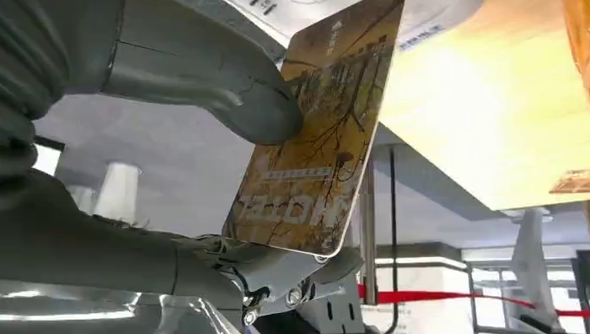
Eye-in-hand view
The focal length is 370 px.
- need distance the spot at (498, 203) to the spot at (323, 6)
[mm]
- 493 millimetres.
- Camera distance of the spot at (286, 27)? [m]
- 0.17 metres.
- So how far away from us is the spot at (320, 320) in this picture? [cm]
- 98 centimetres.
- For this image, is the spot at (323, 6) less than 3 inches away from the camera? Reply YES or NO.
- NO.
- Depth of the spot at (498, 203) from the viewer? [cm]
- 54 centimetres.
